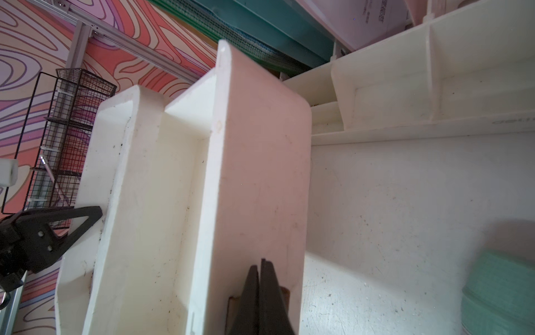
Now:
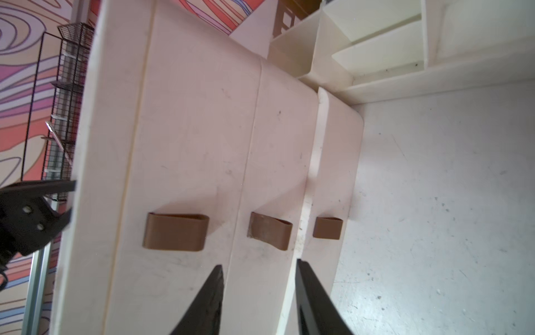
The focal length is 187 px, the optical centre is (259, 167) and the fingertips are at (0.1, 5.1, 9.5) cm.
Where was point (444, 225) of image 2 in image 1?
[366, 235]
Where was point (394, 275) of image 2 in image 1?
[339, 276]
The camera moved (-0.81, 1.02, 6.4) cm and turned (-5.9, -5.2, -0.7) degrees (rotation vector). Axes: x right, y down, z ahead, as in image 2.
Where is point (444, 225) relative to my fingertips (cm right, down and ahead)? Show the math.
Match in image 1: (366, 235)
Lens distortion: small
With the camera's turn undone = (366, 235) rotated by (5.9, 5.2, 0.7) degrees = (385, 219)
Disparity in x = 385 - 444 = -59 px
Pixels from centre = 385 - 259 = 126 px
Depth = (focal length · move right - pixels from centre · move ahead) / disparity = (187 · (-0.81) - 126 · 6.4) / (-59) = (-151.47 - 806.4) / (-59) = -957.87 / (-59) = 16.2 cm
Right of the camera ≈ 16.1 cm
Down from the camera ≈ 4.7 cm
From the fingertips = (right, down, depth) - fingertips = (16.1, 4.7, 16.2) - (0.1, 5.1, 9.5) = (16.0, -0.4, 6.7) cm
Between the fingers? no
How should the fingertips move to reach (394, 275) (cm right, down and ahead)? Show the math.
Match in image 1: (339, 276)
Lens distortion: small
With the camera's turn undone = (339, 276) rotated by (5.9, 5.2, 0.7) degrees = (354, 257)
Disparity in x = 354 - 394 = -40 px
Pixels from centre = 354 - 259 = 95 px
Depth = (focal length · move right - pixels from centre · move ahead) / disparity = (187 · (-0.81) - 95 · 6.4) / (-40) = (-151.47 - 608) / (-40) = -759.47 / (-40) = 19.0 cm
Right of the camera ≈ 13.8 cm
Down from the camera ≈ 10.3 cm
From the fingertips = (right, down, depth) - fingertips = (13.8, 10.3, 19.0) - (0.1, 5.1, 9.5) = (13.7, 5.2, 9.5) cm
Between the fingers? no
